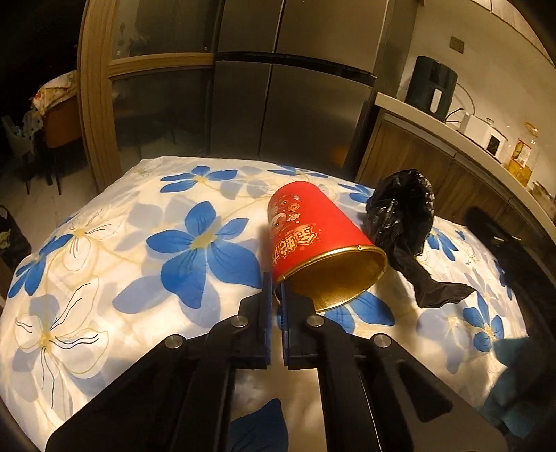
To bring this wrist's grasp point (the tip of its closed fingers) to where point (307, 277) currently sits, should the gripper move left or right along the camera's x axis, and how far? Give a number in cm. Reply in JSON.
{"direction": "right", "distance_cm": 2.1}

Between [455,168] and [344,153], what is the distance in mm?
413

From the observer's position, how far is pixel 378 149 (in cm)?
68.8

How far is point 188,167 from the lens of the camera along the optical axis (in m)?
0.294

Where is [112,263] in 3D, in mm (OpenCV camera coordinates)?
(-128, 28, 129)

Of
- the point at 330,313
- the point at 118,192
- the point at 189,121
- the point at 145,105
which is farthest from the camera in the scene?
the point at 189,121

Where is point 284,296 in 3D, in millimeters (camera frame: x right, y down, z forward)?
(4, 30, 93)

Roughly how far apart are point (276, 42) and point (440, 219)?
0.748 metres

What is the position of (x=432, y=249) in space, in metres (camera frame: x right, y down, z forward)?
(0.205, 0.028, 0.229)

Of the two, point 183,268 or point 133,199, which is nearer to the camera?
point 183,268

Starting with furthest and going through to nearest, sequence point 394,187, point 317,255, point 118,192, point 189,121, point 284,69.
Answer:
point 189,121
point 284,69
point 118,192
point 394,187
point 317,255

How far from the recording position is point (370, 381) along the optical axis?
0.170 ft

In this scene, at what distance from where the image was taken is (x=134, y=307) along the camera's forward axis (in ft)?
0.362

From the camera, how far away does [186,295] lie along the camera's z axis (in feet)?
0.422

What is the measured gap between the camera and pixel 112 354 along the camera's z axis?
81 millimetres

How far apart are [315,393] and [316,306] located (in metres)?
0.061

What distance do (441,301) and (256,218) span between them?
17.4cm

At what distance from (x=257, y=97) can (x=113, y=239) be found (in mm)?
771

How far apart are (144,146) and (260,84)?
0.595 meters

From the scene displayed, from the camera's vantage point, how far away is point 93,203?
20.9 centimetres

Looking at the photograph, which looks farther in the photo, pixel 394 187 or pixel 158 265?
pixel 394 187

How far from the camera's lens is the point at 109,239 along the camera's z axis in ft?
0.481

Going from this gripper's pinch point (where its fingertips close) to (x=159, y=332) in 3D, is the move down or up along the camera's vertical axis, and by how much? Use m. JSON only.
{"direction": "down", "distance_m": 0.028}

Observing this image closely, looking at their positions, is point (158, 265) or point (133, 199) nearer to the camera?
point (158, 265)

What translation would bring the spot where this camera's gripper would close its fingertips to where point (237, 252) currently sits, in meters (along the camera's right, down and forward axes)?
(-0.031, -0.015, 0.037)

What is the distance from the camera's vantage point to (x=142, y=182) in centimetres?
24.0

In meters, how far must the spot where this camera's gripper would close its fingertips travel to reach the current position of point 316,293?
0.033
